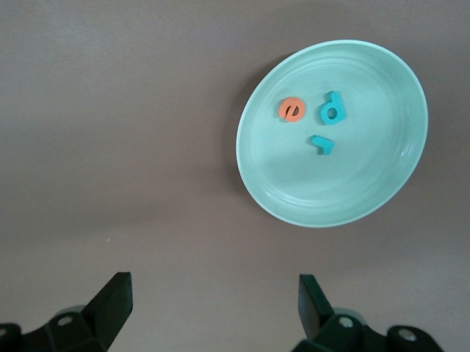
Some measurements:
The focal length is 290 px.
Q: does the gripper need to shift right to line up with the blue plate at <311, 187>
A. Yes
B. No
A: A
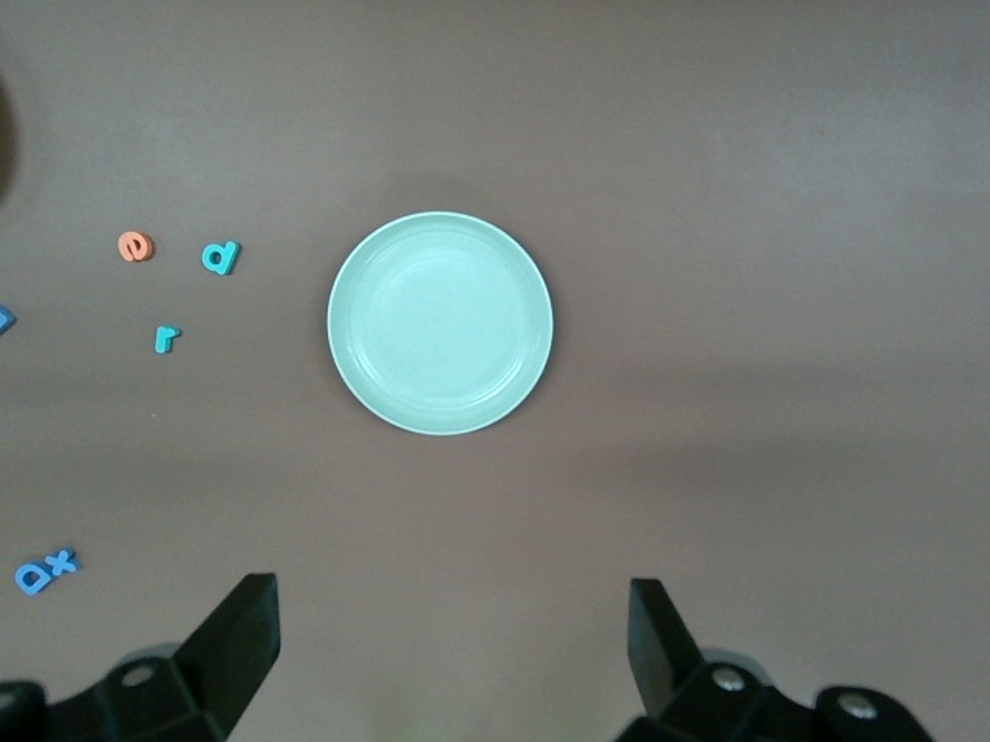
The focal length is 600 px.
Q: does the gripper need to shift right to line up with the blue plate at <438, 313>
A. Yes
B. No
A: B
